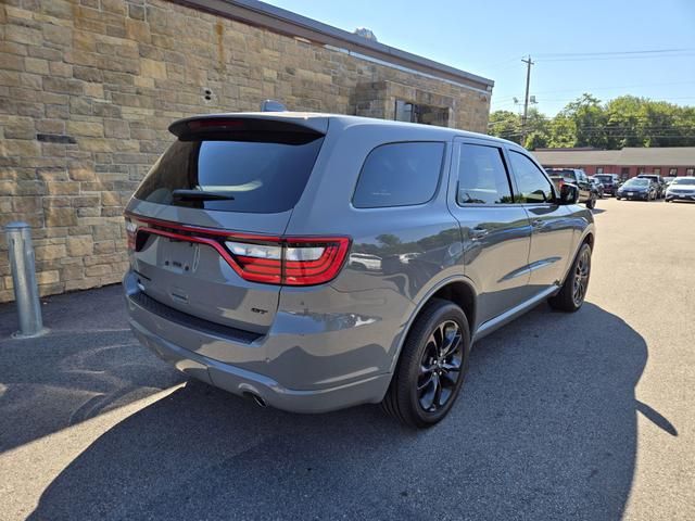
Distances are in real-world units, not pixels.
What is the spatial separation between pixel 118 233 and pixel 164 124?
1666 mm

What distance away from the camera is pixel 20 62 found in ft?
17.0

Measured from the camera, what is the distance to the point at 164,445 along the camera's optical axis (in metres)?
2.72

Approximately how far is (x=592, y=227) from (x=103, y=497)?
541cm

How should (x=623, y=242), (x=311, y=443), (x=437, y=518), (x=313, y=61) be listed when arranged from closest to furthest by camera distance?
(x=437, y=518) → (x=311, y=443) → (x=313, y=61) → (x=623, y=242)

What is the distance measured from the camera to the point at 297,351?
2.11 metres

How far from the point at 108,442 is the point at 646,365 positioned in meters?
4.20

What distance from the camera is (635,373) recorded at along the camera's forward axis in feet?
12.5

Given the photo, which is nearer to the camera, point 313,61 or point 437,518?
point 437,518

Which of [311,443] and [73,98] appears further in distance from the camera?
[73,98]

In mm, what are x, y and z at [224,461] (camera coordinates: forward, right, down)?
(2592, -689, 1127)

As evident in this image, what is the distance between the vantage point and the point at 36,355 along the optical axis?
12.8 feet

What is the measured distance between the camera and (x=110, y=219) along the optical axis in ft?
20.1

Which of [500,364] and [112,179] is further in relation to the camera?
[112,179]

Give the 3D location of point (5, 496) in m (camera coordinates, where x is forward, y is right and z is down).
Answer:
(2.30, -1.70, 1.17)

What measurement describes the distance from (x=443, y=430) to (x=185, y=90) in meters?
5.94

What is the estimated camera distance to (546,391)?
3475 millimetres

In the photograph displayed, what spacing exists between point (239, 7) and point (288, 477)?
6.94 meters

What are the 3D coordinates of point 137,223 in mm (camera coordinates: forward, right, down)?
(2801, -1270, -226)

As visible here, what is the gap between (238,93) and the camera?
7.38 meters

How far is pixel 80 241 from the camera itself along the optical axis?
5910mm

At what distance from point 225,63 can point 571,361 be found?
6.28 meters

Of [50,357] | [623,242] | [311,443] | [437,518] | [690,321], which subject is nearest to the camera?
[437,518]
